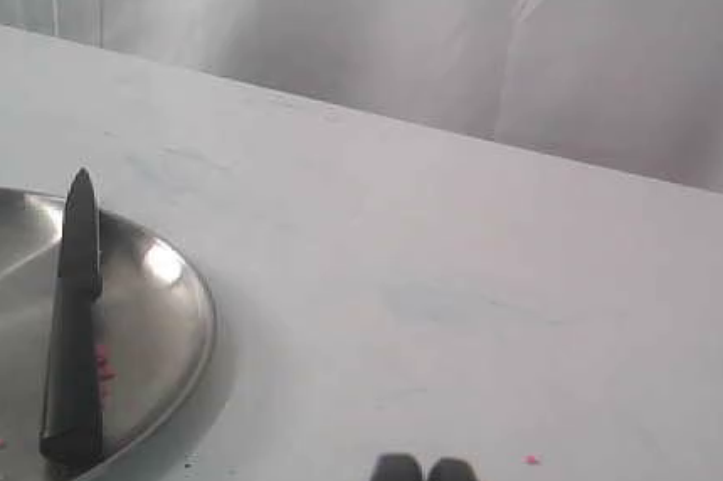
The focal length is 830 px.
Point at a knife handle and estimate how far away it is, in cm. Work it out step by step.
Position in the image: (69, 439)
Edge pixels: (47, 374), (96, 374)
Span in the image = 96 - 47 = 49 px
Actual span ~ 2.0 cm
Depth = focal length * actual span / span in the image = 830 * 2.0 / 49 = 33.9 cm
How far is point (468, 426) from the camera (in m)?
0.404
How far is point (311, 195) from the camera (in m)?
0.581
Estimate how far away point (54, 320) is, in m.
0.392
